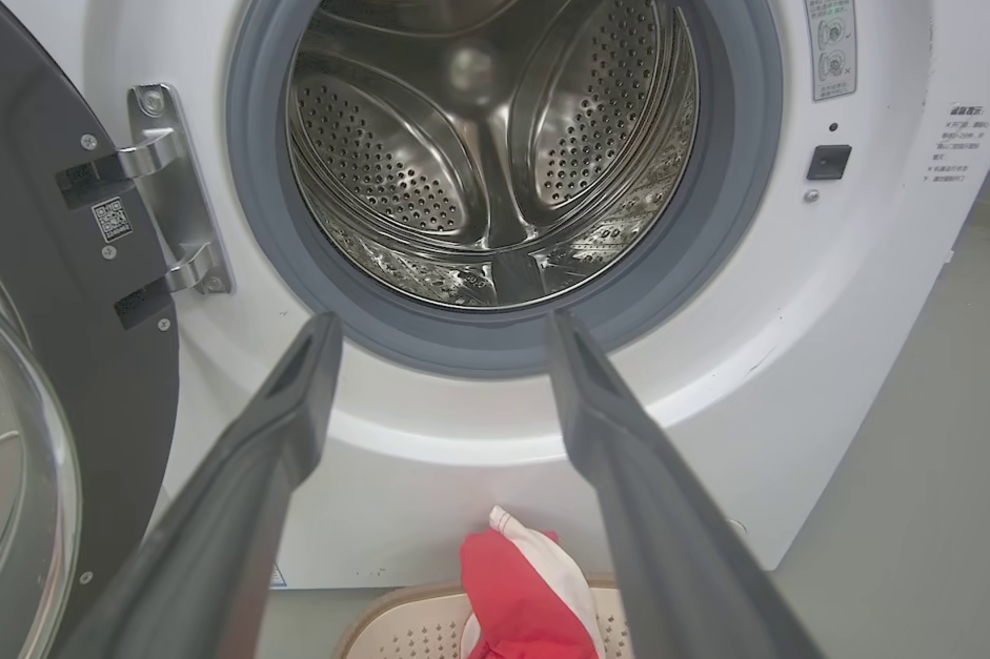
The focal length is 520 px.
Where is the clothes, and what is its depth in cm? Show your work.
Location: (525, 614)
Edges: (468, 597), (593, 597)
Span in pixels = 593 - 468 = 125 px
Real span ≈ 10.6 cm
Depth = focal length × real span / span in pixels = 520 × 10.6 / 125 = 44.1 cm
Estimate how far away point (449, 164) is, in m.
0.709
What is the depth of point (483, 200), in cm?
73.6
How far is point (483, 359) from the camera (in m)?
0.411
